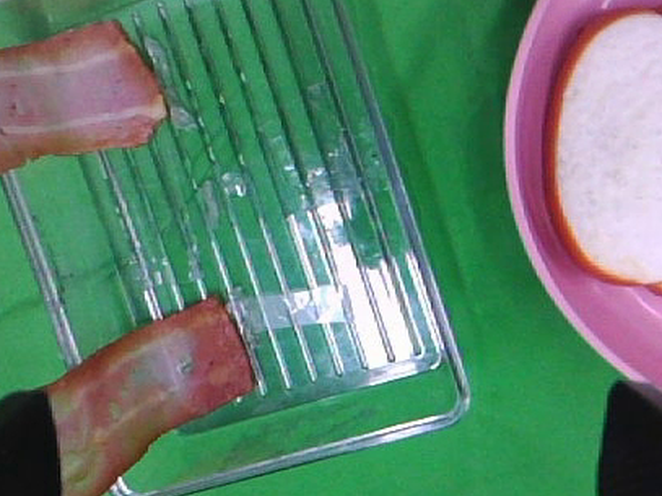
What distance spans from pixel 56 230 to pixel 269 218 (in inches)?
3.61

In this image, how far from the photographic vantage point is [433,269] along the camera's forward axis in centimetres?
31.3

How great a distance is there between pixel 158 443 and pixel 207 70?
15.7 centimetres

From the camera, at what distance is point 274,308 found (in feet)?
1.064

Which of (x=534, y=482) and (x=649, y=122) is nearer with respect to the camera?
(x=649, y=122)

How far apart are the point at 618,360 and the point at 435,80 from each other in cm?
12.0

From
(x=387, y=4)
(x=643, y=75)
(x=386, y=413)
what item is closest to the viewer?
(x=643, y=75)

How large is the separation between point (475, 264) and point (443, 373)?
0.045 meters

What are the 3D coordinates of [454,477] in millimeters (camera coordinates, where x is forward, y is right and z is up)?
(323, 49, -91)

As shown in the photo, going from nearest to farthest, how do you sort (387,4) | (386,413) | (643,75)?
(643,75), (387,4), (386,413)

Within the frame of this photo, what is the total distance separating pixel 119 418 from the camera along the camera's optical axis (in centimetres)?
29.9

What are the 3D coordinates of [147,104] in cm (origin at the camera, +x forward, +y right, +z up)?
(32.0, -7.3, 5.7)

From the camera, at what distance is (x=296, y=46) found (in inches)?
12.19

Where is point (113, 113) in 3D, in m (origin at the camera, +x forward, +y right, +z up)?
(0.322, -0.088, 0.054)

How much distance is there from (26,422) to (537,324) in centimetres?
23.5

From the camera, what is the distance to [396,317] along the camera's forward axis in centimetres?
31.7

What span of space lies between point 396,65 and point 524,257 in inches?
3.47

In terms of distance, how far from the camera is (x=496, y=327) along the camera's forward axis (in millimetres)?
313

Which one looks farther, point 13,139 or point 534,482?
point 534,482

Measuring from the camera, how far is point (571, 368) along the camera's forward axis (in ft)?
1.018

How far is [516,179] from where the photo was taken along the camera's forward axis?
10.75 inches

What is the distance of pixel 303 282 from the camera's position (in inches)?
12.65

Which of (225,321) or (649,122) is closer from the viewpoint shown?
(649,122)
